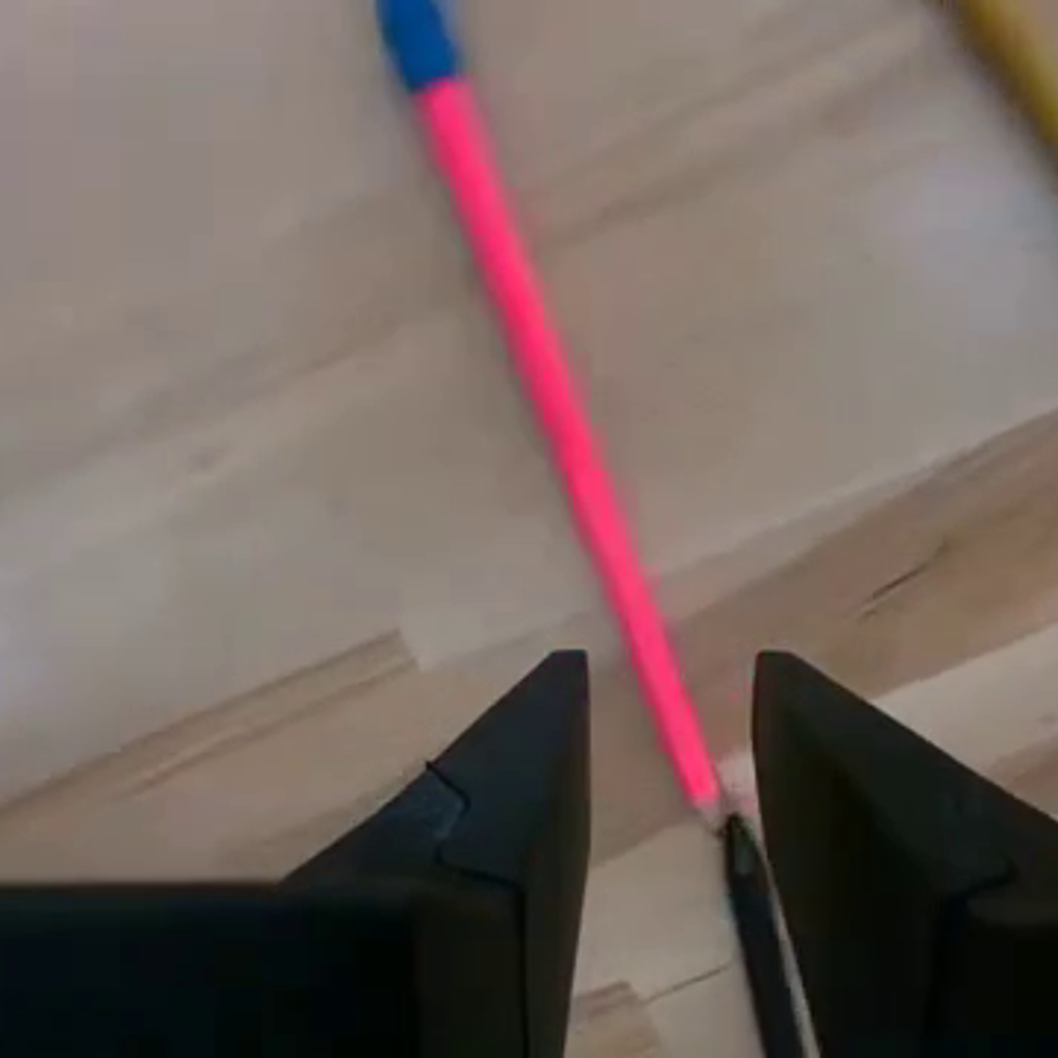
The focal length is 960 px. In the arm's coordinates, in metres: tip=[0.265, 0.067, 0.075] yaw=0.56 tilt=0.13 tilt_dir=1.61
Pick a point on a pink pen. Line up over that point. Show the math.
Pink pen: pixel (545, 383)
Spot straight below the gripper: (624, 539)
Gap right in the image ~ -0.014 m
Gap up in the image ~ 0.032 m
Image right, in the arm's axes = (cos(yaw), sin(yaw)) = (cos(0.56), sin(0.56)) = (0.847, 0.531)
Image up, in the arm's axes = (-sin(yaw), cos(yaw)) = (-0.531, 0.847)
Move = gap right * image right + gap up * image up = -0.014 * (0.847, 0.531) + 0.032 * (-0.531, 0.847) = (-0.029, 0.020) m
Target = tip + move = (0.265, 0.067) + (-0.029, 0.020) = (0.236, 0.087) m
Length of the move = sqrt((-0.029)**2 + 0.020**2) = 0.035 m
Already lined up (within 0.02 m)? 0.035 >= 0.02, so no
